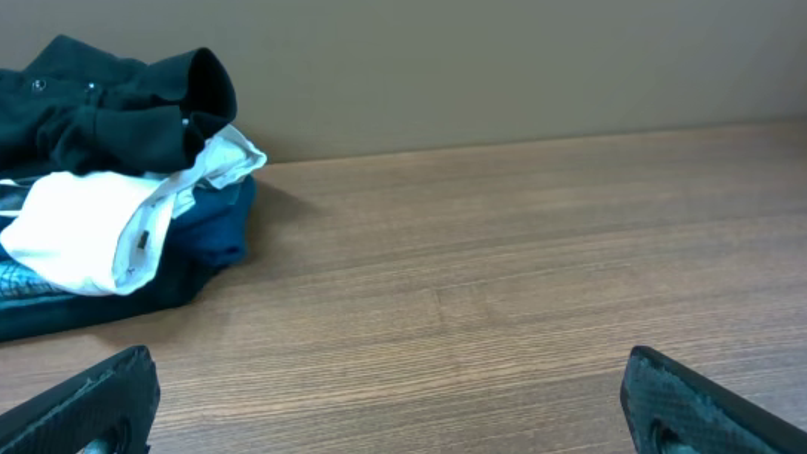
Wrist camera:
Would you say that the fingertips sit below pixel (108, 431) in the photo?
No

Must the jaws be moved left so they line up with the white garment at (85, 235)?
Yes

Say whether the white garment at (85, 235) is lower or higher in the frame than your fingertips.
Higher

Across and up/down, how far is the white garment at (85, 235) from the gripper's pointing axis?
20.3 cm to the left and 8.6 cm down

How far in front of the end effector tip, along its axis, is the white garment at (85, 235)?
20.0 cm

